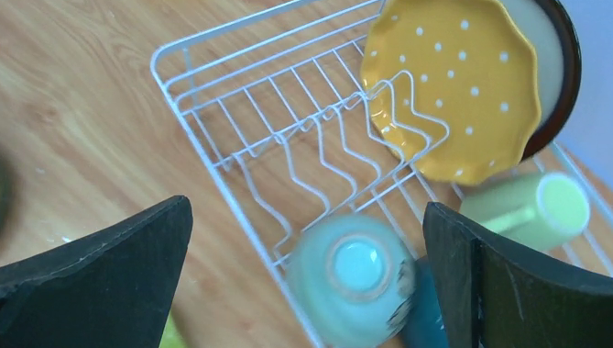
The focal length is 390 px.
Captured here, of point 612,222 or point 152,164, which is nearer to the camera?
point 152,164

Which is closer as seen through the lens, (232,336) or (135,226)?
(135,226)

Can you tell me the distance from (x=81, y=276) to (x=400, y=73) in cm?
37.5

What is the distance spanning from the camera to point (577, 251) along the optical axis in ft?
1.580

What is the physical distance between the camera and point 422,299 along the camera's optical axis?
0.345 m

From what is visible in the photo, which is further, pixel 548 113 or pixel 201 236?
pixel 201 236

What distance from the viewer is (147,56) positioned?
422 millimetres

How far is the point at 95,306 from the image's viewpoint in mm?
92

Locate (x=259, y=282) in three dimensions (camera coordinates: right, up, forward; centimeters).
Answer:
(-4.4, -10.3, 38.2)

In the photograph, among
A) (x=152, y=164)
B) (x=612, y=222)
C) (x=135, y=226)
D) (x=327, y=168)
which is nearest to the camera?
(x=135, y=226)

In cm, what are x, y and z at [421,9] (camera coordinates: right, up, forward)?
(10.8, 15.4, 35.8)

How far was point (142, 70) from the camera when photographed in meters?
0.416

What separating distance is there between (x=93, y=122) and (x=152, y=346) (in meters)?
0.329

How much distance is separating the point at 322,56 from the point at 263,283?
270mm

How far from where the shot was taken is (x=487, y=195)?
0.387 m

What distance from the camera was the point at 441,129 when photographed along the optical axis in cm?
39.7

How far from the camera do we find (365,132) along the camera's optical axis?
1.502 ft

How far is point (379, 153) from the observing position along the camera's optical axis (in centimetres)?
45.4

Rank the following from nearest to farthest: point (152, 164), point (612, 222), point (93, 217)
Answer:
point (93, 217), point (152, 164), point (612, 222)

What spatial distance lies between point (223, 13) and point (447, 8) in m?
0.258

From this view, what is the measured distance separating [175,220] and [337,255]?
191mm

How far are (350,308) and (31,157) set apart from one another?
31.6 cm

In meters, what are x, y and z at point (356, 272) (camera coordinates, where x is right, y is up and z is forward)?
(0.039, -0.075, 0.304)
